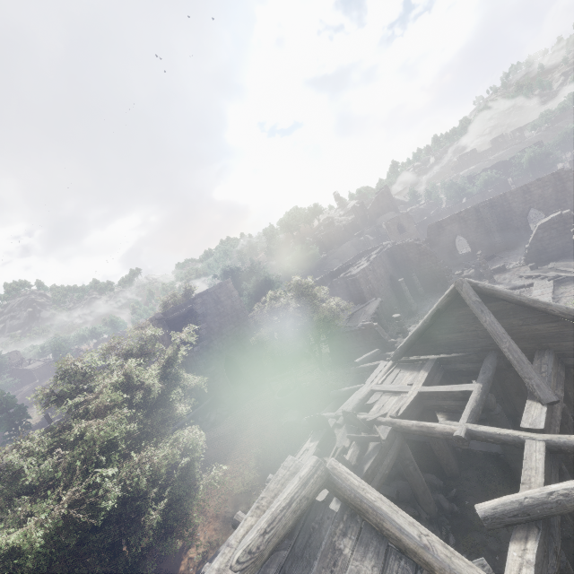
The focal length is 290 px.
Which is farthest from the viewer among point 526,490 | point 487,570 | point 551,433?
point 551,433

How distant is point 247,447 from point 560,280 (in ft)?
88.5

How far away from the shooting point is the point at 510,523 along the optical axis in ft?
18.3

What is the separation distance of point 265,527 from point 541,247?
35058 mm

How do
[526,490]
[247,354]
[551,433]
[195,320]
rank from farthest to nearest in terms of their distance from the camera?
1. [195,320]
2. [247,354]
3. [551,433]
4. [526,490]

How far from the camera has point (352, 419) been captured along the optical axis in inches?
402

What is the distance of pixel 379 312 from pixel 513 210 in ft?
81.2

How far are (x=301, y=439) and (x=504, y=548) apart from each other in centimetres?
881

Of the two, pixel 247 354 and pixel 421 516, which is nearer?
pixel 421 516

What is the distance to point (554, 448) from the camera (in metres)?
6.80

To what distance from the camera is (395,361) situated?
1434 cm

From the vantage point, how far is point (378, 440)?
9.32 metres

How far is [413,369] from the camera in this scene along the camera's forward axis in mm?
13086

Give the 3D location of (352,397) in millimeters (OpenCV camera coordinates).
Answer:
(2920, 4906, 12711)

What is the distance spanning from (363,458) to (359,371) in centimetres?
739

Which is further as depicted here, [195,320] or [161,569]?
[195,320]

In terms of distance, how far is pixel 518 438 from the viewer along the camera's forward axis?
7336 millimetres

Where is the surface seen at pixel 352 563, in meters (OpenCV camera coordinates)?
(0.89, 3.80, 3.95)

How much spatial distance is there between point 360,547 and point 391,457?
591 centimetres

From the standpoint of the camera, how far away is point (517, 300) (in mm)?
9992

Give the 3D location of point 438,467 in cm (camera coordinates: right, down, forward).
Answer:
(632, 756, 1200)

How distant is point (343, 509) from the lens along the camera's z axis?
4605 millimetres

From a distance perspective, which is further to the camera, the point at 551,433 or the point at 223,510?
the point at 223,510
